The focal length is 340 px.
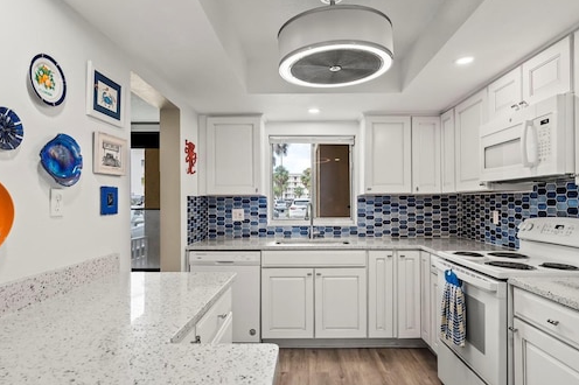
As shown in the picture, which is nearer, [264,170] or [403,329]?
[403,329]

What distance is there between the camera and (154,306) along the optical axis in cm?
127

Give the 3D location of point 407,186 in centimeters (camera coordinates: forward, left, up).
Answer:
(324, -114, 6)

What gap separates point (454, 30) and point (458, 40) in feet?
0.28

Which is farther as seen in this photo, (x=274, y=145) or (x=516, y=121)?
(x=274, y=145)

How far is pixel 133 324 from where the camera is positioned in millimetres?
1075

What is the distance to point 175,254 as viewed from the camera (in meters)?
2.87

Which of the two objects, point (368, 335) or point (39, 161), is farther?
point (368, 335)

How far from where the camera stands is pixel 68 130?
154cm

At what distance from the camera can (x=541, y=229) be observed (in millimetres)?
2163

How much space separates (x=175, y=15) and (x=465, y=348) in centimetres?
236

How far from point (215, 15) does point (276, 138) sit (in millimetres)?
1998

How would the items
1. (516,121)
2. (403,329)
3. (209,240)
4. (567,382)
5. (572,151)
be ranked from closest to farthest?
(567,382), (572,151), (516,121), (403,329), (209,240)

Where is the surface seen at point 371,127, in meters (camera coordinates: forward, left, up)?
(3.26, -0.80, 0.62)

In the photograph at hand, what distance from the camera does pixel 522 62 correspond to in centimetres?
200

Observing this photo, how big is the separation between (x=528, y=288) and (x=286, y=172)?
261 cm

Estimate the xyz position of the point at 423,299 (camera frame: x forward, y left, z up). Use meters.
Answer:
(2.86, -1.14, -0.91)

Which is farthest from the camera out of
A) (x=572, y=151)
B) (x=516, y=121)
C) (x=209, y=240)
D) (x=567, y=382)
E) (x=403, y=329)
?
(x=209, y=240)

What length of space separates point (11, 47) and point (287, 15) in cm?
136

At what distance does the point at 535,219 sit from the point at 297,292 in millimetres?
1888

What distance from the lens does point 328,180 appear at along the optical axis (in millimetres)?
3736

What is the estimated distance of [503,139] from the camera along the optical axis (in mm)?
2023

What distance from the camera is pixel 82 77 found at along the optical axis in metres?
1.63
